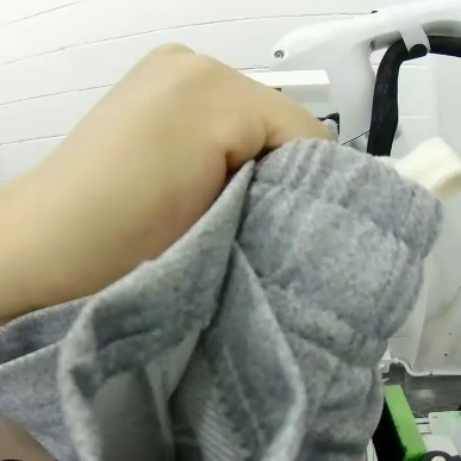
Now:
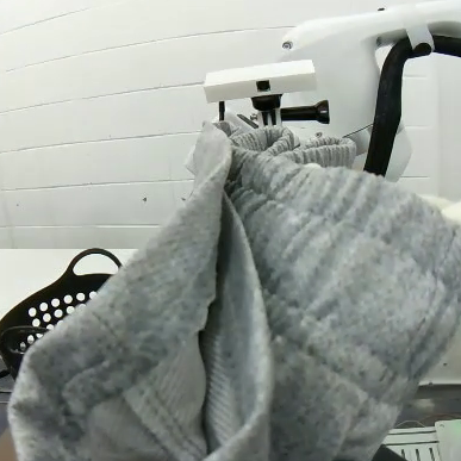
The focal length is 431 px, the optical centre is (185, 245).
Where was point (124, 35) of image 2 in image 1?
[122, 26]
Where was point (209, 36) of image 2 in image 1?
[206, 26]
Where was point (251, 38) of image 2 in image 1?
[249, 28]
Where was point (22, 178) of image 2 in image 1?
[22, 169]
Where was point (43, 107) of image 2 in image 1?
[42, 99]
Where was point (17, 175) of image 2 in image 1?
[17, 167]
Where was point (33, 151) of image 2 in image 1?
[33, 143]
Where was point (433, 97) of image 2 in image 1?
[431, 86]
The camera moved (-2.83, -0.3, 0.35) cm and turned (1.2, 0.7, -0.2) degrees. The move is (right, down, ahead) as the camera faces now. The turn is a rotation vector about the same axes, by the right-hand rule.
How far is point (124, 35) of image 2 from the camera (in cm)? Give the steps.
In image 1: (122, 26)
Lens distortion: too large to triangulate
Depth ≈ 162.2 cm
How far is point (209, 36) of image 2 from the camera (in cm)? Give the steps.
In image 1: (206, 26)
Lens distortion: too large to triangulate
Depth ≈ 155.0 cm
